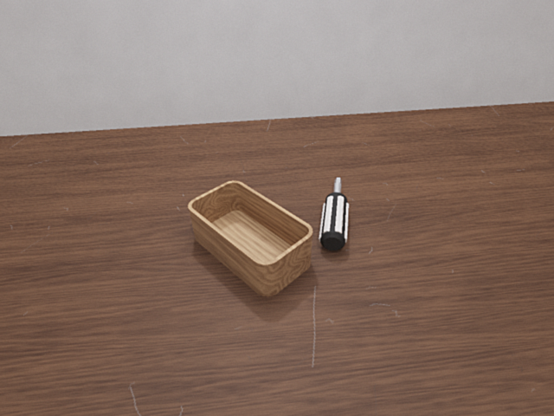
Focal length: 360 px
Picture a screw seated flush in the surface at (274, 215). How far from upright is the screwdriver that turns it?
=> 90°
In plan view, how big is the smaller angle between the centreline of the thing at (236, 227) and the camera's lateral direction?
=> 46°
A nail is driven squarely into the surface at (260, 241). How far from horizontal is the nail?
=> 90°
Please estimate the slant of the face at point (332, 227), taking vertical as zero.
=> 83°
